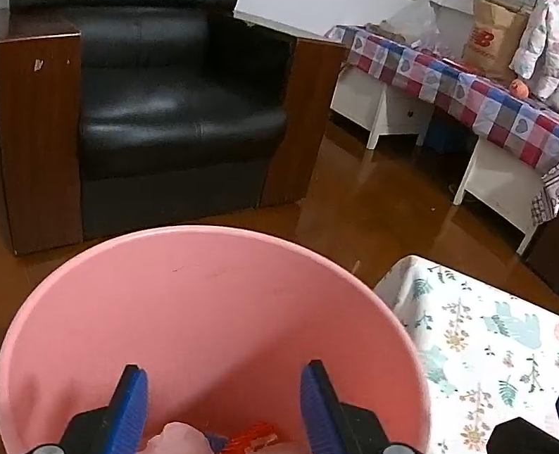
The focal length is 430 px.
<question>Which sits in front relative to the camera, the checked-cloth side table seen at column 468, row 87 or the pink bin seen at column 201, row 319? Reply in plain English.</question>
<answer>The pink bin, by the look of it.</answer>
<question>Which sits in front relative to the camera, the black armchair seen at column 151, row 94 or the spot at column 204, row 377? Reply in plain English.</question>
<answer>The spot at column 204, row 377, by the look of it.</answer>
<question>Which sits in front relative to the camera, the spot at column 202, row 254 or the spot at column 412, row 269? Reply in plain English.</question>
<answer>The spot at column 202, row 254, by the look of it.</answer>
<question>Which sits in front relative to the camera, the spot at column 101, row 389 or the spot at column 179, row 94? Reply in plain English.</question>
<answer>The spot at column 101, row 389, by the look of it.</answer>
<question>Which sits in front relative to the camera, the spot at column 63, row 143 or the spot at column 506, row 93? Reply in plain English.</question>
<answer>The spot at column 63, row 143, by the look of it.</answer>
